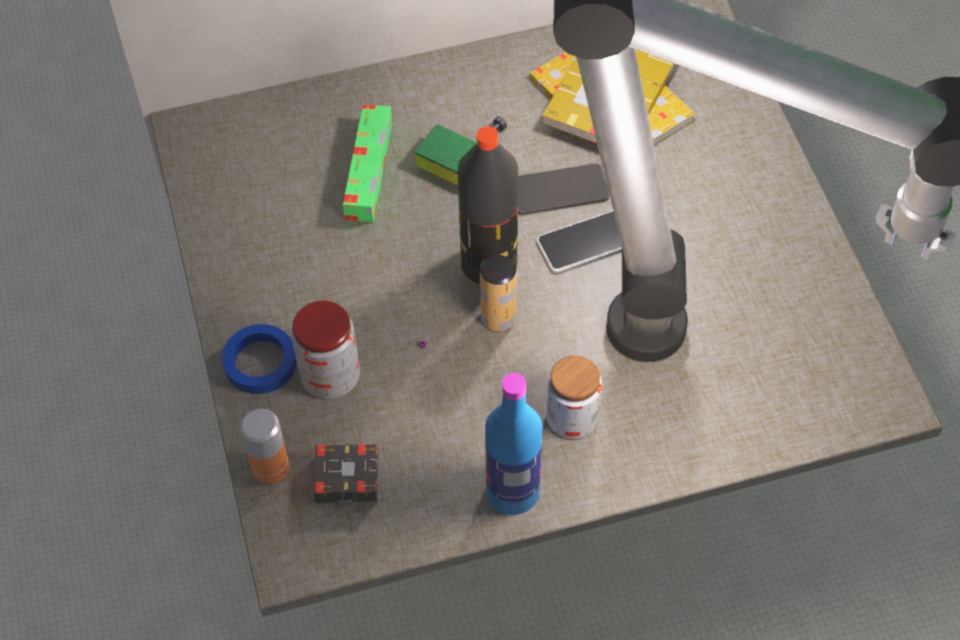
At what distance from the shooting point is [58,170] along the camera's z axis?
351.4 cm

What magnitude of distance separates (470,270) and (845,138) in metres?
1.408

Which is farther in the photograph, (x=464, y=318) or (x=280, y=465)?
(x=464, y=318)

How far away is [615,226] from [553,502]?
0.487 m

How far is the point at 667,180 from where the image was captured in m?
2.561

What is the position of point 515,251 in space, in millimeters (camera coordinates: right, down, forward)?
(54, -104, 2424)

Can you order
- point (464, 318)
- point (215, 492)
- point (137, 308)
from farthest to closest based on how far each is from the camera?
point (137, 308)
point (215, 492)
point (464, 318)

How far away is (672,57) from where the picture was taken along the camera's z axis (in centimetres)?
184.6

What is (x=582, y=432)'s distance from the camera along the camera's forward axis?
2292 mm

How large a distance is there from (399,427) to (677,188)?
2.008 feet

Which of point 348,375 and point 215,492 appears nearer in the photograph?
point 348,375

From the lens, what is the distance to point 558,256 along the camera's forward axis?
97.39 inches

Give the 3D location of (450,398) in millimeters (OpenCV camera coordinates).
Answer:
(-43, 116, 2349)

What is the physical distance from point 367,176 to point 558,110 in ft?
1.088

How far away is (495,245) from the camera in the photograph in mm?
2367

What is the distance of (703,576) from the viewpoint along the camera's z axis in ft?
9.760

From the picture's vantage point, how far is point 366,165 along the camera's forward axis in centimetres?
253.3

